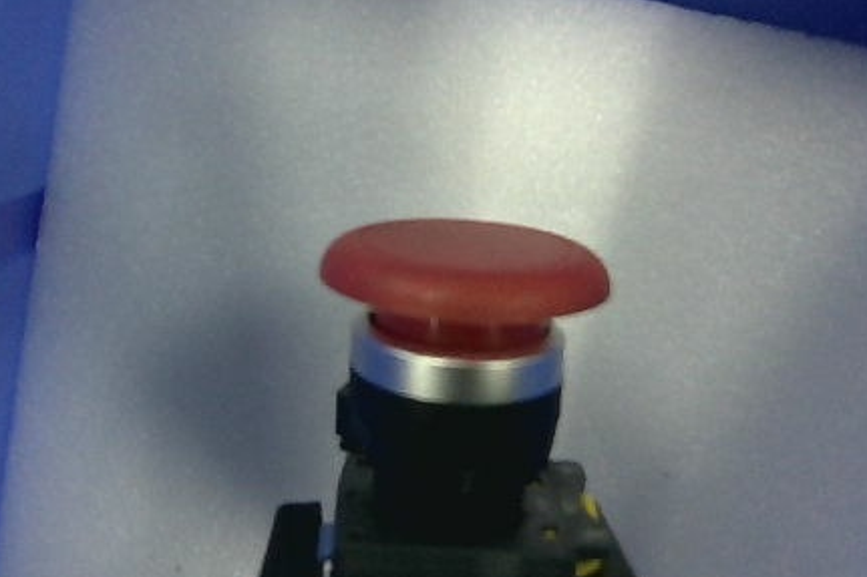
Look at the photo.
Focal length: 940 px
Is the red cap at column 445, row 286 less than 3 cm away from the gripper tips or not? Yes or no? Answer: no
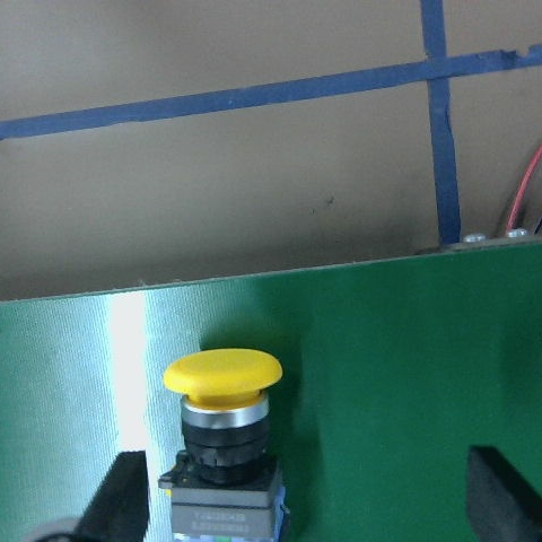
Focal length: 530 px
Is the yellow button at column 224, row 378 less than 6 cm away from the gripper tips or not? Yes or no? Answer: yes
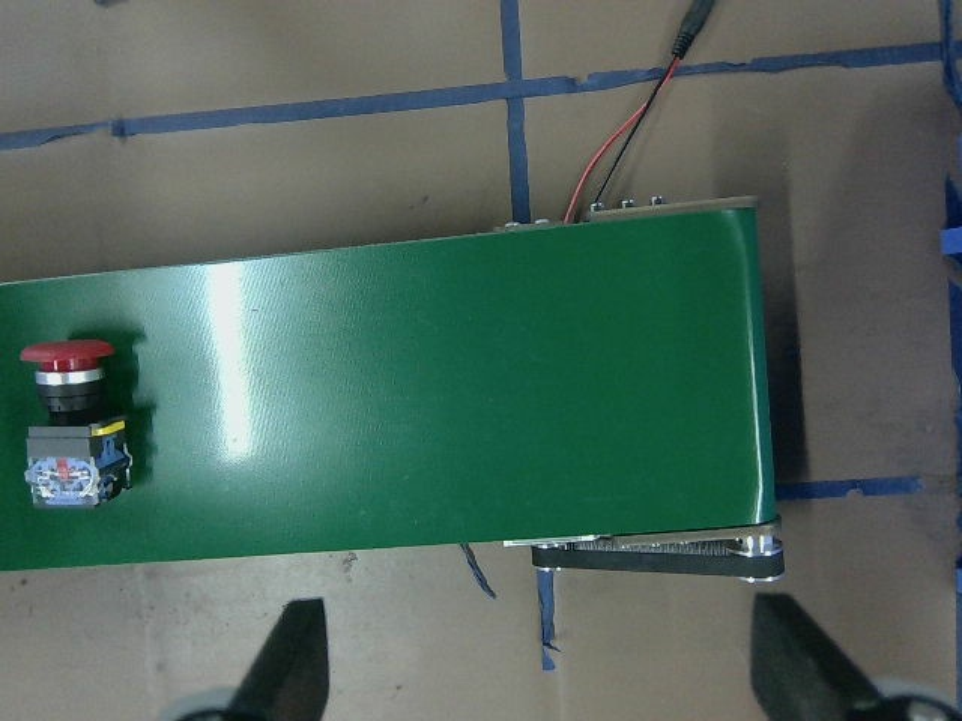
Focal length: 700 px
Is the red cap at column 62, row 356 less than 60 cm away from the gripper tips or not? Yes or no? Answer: yes
